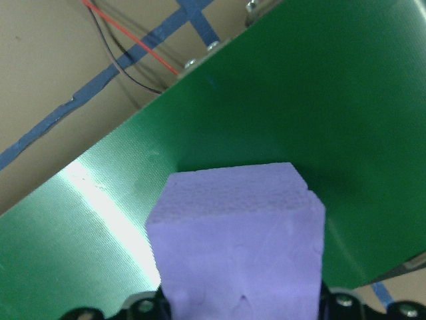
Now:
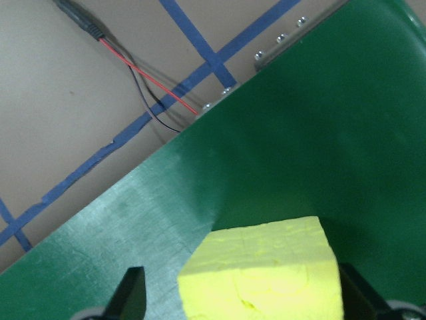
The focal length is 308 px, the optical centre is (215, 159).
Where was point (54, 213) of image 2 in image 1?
[7, 178]
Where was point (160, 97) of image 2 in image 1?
[127, 47]
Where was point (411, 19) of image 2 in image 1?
out of view
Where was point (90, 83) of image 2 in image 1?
[40, 26]
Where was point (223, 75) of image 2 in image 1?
[201, 25]
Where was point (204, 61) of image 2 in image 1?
[178, 7]
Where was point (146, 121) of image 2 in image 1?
[112, 75]
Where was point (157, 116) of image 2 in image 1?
[125, 70]
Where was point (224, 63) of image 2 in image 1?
[202, 11]
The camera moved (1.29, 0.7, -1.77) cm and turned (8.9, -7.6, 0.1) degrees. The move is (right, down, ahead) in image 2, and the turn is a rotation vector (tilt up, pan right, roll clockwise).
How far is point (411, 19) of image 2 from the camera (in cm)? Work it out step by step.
In image 1: out of view, so can't triangulate
Depth by eye ≈ 15.6 cm
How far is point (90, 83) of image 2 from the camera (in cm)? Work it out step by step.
In image 1: (40, 26)
Lens distortion: small
Without the rotation = (40, 26) rotated by (-8.9, 7.6, -0.1) degrees = (97, 86)
Parallax in x = 97 - 90 = 7 px, too small to triangulate
Depth by eye ≈ 26.3 cm
